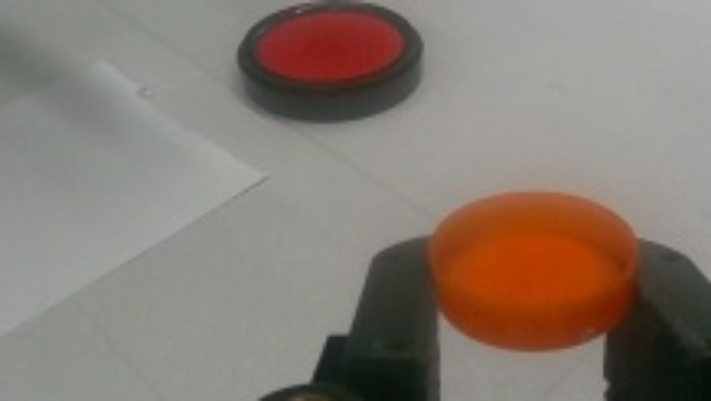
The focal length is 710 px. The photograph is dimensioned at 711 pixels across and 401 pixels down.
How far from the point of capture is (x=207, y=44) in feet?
1.01

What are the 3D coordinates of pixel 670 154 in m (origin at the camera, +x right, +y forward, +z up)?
(0.107, 0.229, 0.016)

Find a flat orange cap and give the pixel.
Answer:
(529, 265)

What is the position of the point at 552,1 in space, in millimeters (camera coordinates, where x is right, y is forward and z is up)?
(90, 318, 90)

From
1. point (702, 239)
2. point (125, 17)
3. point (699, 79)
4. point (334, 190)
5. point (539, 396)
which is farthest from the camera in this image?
point (125, 17)

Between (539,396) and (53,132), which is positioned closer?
(539,396)

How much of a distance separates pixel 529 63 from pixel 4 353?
20.3cm

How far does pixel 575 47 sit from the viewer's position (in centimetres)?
28.8

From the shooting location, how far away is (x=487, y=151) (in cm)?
23.9

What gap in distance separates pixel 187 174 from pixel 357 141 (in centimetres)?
5.7

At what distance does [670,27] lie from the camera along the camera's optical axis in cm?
29.5

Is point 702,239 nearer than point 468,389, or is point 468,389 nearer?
point 468,389

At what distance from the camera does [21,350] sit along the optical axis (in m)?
0.19

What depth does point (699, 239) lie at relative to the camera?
198 millimetres

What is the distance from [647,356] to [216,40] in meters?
0.26

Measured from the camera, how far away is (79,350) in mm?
190

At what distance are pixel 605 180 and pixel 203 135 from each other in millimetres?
138

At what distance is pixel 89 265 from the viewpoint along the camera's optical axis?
0.702 feet
